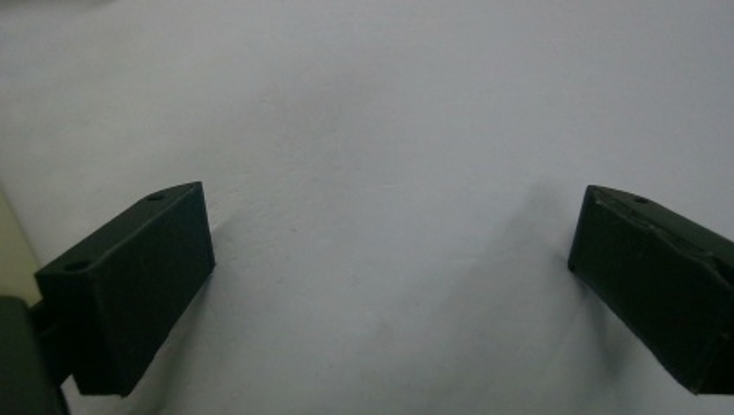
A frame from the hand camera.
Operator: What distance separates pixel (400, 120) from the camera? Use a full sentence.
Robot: From the viewpoint of this photo, pixel (400, 120) is 4.6 inches away.
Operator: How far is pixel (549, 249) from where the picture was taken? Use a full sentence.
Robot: From where the picture was taken, pixel (549, 249) is about 4.0 inches away.
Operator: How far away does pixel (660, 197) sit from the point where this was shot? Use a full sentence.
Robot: Measured from the camera, pixel (660, 197) is 4.3 inches away.
